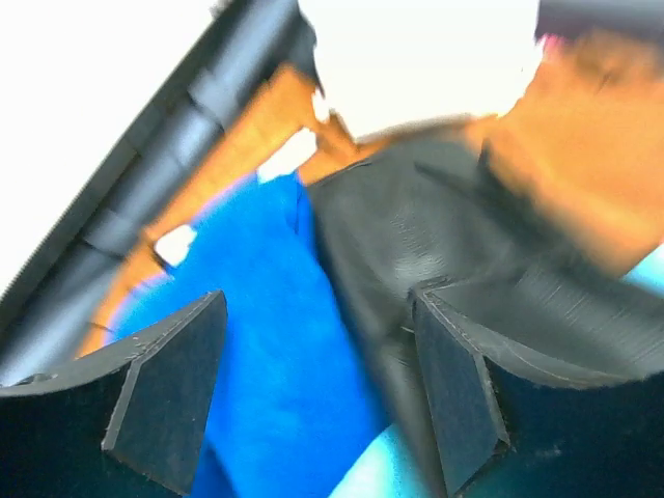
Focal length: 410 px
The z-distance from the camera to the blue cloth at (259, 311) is 17.4 cm.
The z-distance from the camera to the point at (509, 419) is 6.8 cm.
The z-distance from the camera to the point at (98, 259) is 23.8 cm.
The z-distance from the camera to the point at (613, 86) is 26.0 cm.
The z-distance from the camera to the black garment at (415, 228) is 21.2 cm.
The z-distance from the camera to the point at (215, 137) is 29.4 cm.
